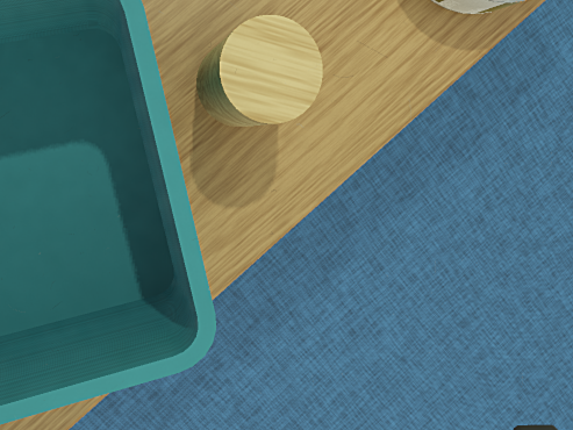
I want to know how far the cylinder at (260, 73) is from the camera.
221mm
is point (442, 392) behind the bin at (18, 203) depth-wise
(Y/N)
Y
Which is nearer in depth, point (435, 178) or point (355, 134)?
Point (355, 134)
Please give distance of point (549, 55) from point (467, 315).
454mm
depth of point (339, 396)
1044mm
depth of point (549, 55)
1072mm
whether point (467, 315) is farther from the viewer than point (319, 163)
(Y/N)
Y
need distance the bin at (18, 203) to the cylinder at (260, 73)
116mm
